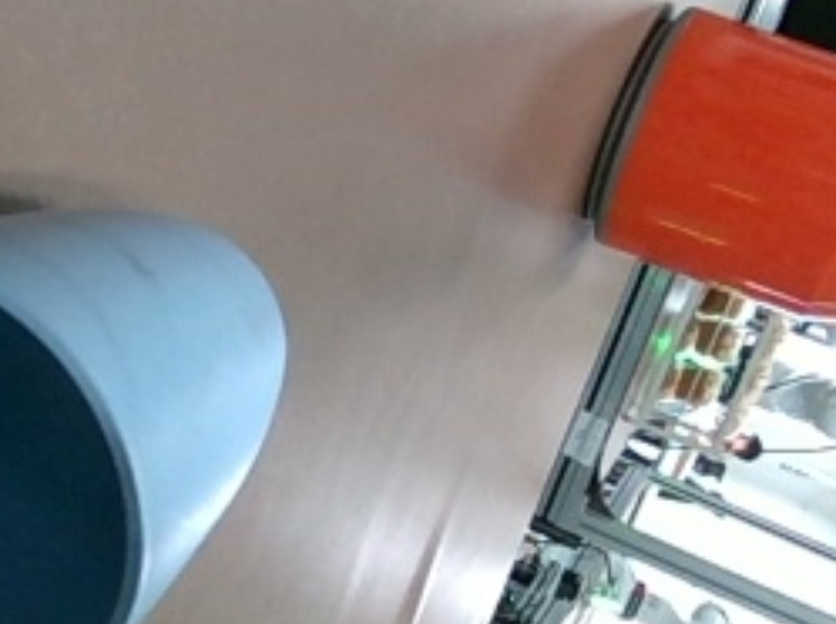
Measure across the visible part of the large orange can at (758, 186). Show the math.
Real span ≈ 16.7 cm
Edge pixels: (724, 282), (809, 45)
Span in pixels = √((809 - 724)² + (282 - 45)²) = 252 px
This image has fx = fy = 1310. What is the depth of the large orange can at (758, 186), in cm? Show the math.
Distance from the camera = focal length · real span / span in pixels = 1310 · 16.7 / 252 = 86.8 cm
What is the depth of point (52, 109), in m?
0.260
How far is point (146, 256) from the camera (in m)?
0.221
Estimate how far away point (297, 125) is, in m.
0.382
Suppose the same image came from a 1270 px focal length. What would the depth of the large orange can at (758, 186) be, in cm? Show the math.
Distance from the camera = focal length · real span / span in pixels = 1270 · 16.7 / 252 = 84.2 cm
